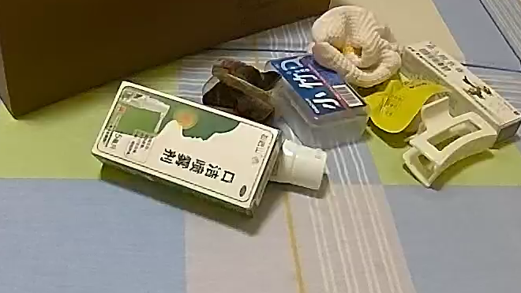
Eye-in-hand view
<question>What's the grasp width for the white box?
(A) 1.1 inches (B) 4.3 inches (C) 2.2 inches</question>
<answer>(C)</answer>
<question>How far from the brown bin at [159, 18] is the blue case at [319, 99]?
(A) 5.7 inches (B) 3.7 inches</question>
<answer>(A)</answer>
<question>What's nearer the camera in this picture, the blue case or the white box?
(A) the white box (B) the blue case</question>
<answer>(A)</answer>
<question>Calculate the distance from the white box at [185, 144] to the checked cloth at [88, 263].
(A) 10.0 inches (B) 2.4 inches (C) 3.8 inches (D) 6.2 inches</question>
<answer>(C)</answer>
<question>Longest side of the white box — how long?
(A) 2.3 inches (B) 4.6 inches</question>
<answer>(B)</answer>
